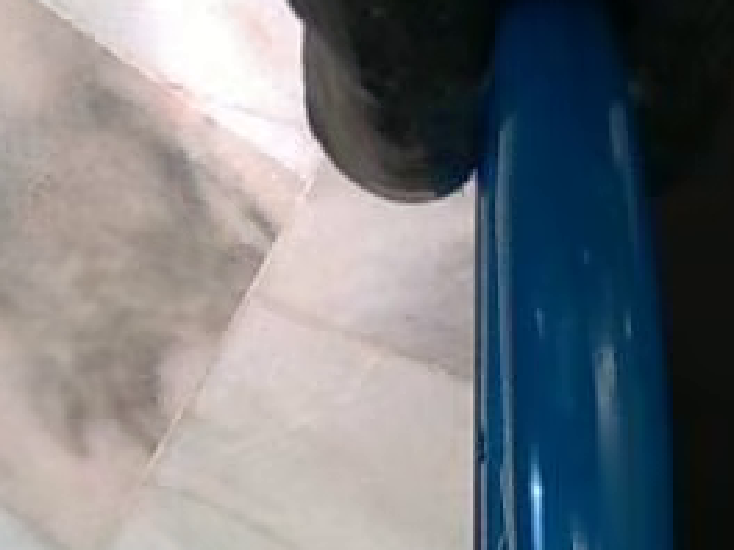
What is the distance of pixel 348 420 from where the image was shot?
0.824 m

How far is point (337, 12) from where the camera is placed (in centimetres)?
7.0

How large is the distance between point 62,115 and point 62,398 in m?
0.210

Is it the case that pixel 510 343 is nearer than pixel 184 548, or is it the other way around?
pixel 510 343

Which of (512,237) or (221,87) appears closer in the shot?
(512,237)

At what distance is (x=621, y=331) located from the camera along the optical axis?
6.3cm

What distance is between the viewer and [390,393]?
815 mm

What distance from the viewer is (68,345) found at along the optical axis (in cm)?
79.0

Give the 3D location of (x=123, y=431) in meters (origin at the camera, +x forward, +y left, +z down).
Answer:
(0.823, 0.172, 0.111)

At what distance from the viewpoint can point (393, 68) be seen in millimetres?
73

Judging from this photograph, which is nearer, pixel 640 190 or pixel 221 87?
pixel 640 190

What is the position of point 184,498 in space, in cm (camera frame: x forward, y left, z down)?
(85.3, 13.3, 16.5)

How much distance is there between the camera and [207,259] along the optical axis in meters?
0.762

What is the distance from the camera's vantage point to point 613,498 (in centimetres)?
6.2

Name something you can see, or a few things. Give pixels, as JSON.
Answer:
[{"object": "blue hanger", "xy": [571, 451]}]

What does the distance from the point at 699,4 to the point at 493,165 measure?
0.017m

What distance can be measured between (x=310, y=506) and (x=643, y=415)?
32.10 inches
